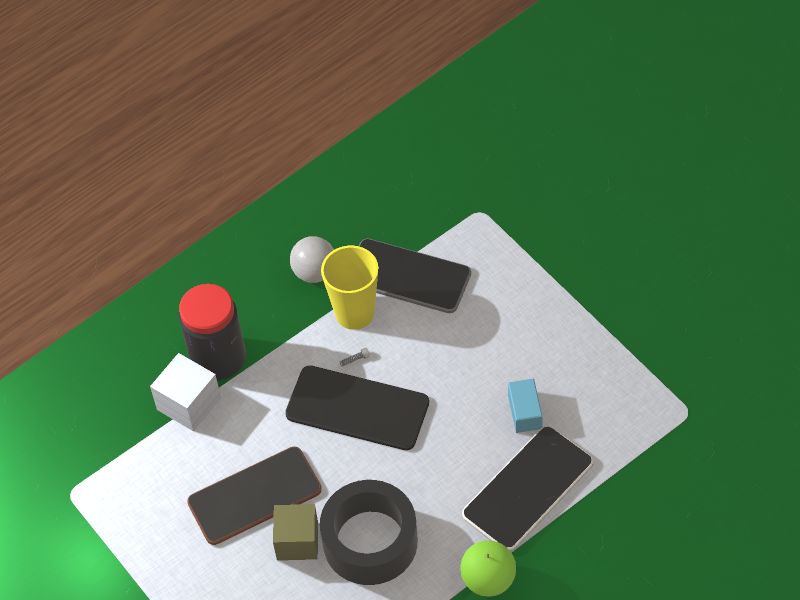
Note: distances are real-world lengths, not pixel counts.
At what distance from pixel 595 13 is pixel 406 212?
412 mm

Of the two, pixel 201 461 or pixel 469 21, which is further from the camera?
pixel 469 21

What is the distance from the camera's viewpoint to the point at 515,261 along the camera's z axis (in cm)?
242.1

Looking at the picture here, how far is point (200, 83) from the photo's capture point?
3.717 metres

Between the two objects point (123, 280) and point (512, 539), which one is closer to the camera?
point (512, 539)

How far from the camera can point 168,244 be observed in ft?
11.530

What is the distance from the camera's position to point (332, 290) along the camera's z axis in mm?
2300

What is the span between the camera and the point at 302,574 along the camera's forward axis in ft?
7.221

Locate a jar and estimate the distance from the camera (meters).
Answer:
(212, 330), 2.253 meters

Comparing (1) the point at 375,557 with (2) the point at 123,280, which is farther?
(2) the point at 123,280

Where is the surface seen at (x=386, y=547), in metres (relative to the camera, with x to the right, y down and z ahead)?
(-0.015, 0.280, 2.215)

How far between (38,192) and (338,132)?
563 millimetres

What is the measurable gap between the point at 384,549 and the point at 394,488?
76 millimetres

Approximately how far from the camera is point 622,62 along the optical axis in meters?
2.590

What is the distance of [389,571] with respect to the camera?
7.128ft

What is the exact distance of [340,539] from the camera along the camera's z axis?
7.293 feet

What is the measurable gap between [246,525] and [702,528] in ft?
1.698

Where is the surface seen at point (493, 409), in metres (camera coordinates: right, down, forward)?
(0.110, 0.129, 2.307)
